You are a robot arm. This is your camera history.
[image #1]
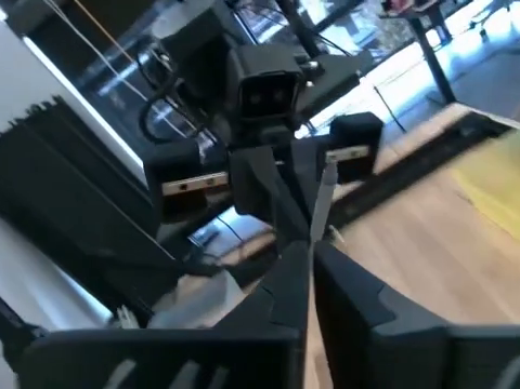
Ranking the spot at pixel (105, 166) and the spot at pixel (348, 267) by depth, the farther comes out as the spot at pixel (105, 166).
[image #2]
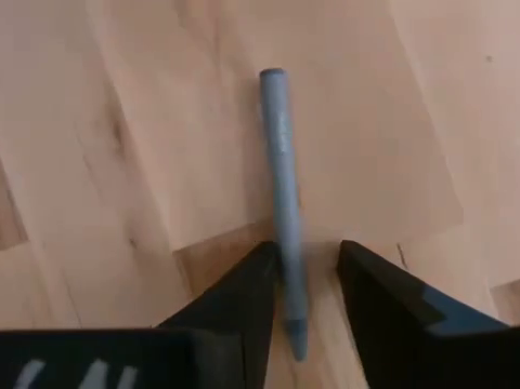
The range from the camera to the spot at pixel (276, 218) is 107 mm.
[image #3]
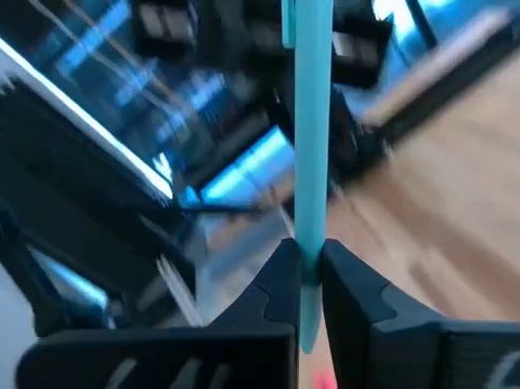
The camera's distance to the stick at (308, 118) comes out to 90 mm.
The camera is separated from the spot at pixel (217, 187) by 980 mm.
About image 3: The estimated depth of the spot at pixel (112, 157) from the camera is 3247 mm.
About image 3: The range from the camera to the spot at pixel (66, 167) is 546 mm.
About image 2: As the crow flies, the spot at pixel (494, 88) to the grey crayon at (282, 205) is 75 mm.
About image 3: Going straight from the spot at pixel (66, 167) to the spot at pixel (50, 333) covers 340 mm.
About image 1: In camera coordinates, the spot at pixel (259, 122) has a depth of 292 mm.
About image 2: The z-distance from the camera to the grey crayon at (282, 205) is 106 mm.
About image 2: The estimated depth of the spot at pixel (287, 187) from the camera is 106 mm.
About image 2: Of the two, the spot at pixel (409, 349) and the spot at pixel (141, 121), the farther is the spot at pixel (141, 121).
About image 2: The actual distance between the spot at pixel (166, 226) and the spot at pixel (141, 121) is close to 34 mm.
